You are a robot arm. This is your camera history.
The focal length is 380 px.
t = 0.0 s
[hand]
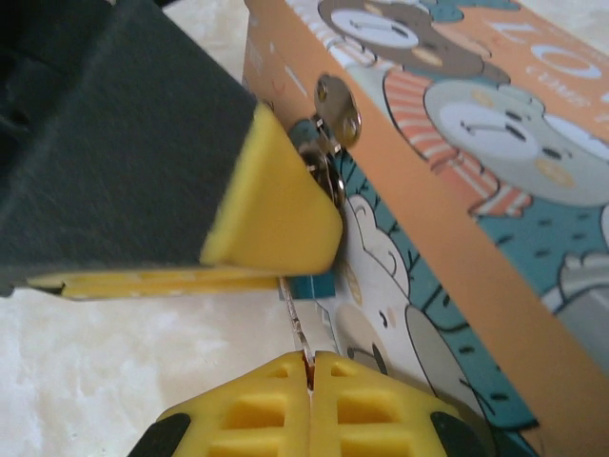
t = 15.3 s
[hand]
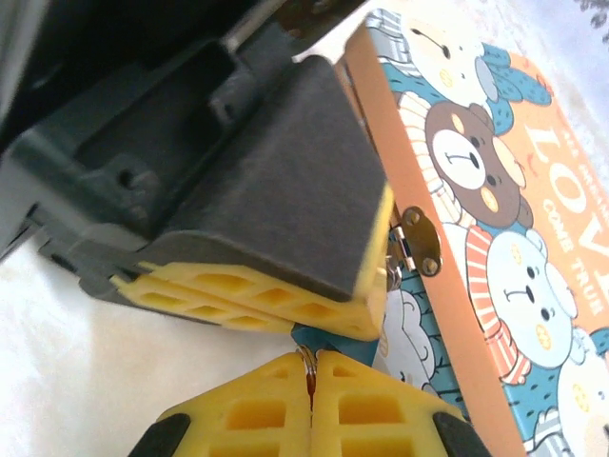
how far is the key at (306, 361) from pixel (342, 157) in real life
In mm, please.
46
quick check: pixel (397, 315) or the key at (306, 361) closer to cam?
key at (306, 361)
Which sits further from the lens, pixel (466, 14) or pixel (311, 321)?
pixel (466, 14)
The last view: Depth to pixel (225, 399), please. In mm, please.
69
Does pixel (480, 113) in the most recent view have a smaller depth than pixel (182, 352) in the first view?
yes
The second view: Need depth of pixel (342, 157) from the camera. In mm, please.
79
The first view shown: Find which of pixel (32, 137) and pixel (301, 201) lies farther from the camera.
pixel (301, 201)
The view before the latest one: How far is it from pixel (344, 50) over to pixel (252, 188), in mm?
42
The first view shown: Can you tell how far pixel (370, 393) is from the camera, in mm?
71
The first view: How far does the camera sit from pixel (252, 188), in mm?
71
